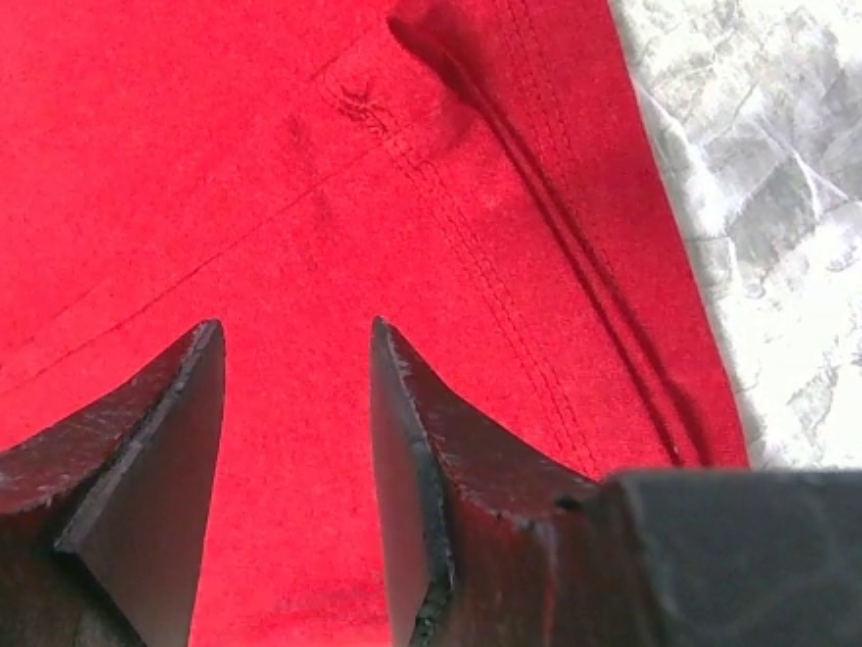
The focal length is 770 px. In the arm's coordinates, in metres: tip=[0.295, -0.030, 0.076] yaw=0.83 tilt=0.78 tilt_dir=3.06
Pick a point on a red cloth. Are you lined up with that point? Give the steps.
Red cloth: at (51, 81)
Spot straight below the gripper: (427, 256)
Gap right in the picture ~ -0.136 m
Gap up in the picture ~ 0.039 m
Picture right, in the arm's axes = (cos(yaw), sin(yaw)) = (cos(0.83), sin(0.83)) = (0.675, 0.738)
Picture up, in the arm's axes = (-sin(yaw), cos(yaw)) = (-0.738, 0.675)
Move = gap right * picture right + gap up * picture up = -0.136 * (0.675, 0.738) + 0.039 * (-0.738, 0.675) = (-0.121, -0.074) m
New position = tip + move = (0.295, -0.030) + (-0.121, -0.074) = (0.174, -0.104) m
Length of the move = sqrt((-0.121)**2 + (-0.074)**2) = 0.142 m
Lined up (within 0.02 m)? 0.142 >= 0.02, so no
